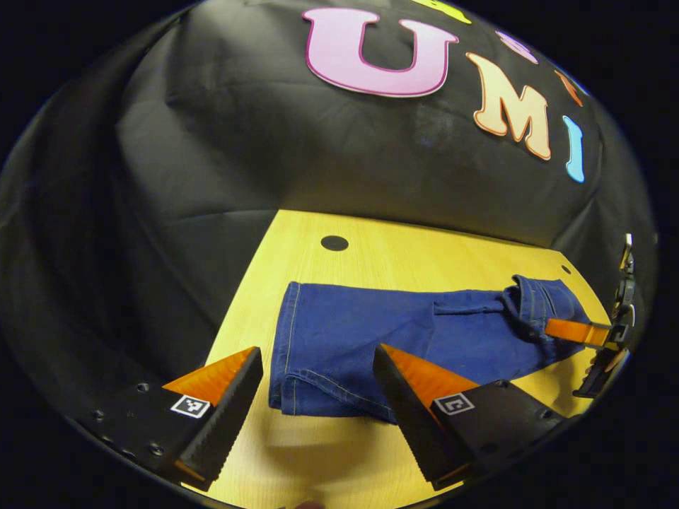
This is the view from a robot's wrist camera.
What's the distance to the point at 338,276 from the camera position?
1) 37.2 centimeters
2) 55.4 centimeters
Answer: 1) 37.2 centimeters
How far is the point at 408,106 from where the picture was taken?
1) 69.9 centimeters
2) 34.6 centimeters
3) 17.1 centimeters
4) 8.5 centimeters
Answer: 2) 34.6 centimeters
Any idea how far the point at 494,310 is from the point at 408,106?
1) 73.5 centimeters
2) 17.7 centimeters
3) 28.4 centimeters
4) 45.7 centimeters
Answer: 4) 45.7 centimeters
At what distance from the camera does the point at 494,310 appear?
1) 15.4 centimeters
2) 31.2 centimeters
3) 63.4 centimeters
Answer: 2) 31.2 centimeters
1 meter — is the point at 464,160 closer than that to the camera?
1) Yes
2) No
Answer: 1) Yes
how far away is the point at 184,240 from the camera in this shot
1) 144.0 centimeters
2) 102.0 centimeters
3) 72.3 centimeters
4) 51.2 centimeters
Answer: 4) 51.2 centimeters
